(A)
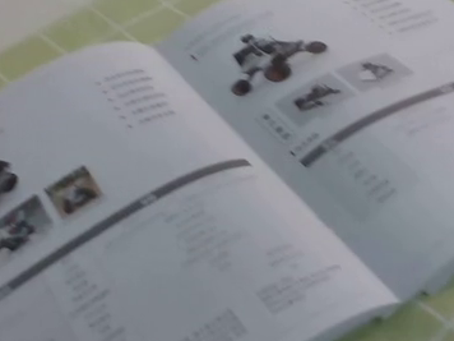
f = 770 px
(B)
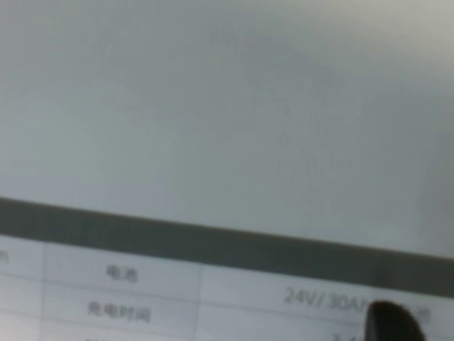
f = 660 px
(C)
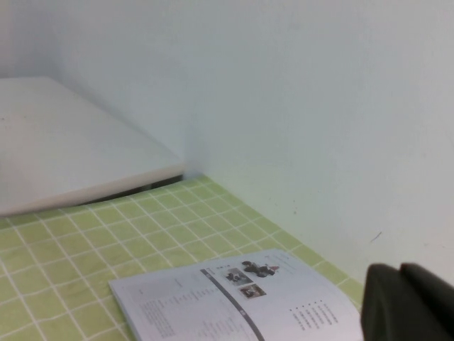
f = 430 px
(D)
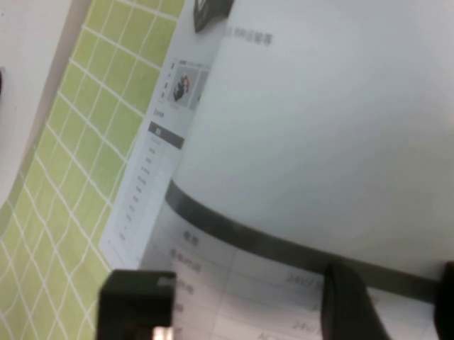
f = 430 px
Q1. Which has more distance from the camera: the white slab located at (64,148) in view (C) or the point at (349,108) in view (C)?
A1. the white slab located at (64,148) in view (C)

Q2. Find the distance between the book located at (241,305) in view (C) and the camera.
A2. around 55.4 centimetres

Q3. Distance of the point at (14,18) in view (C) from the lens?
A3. around 136.1 centimetres

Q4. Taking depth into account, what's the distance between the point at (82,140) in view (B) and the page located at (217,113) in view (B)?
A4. around 2.8 centimetres

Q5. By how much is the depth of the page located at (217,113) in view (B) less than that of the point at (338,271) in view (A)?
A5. 27.9 centimetres

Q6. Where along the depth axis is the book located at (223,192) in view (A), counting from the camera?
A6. around 44.6 centimetres

